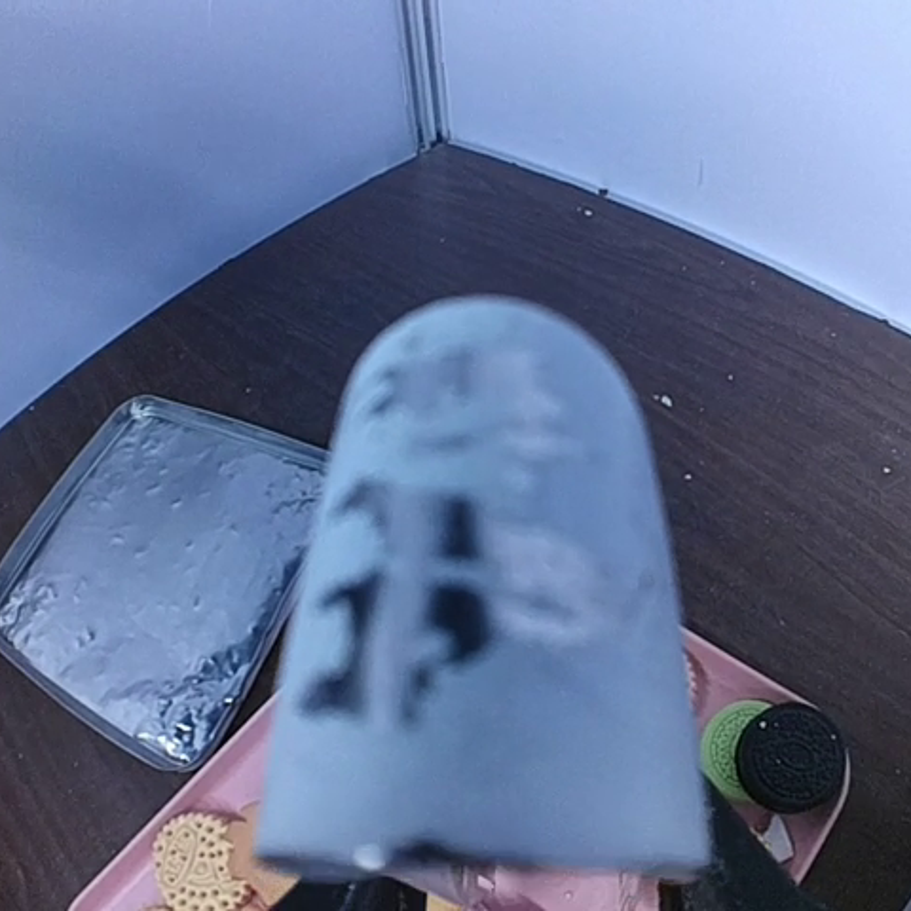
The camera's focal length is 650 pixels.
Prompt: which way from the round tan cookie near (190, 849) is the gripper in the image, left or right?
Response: right

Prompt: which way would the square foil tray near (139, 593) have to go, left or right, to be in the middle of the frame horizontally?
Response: right

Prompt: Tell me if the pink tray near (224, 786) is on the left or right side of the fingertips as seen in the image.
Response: left

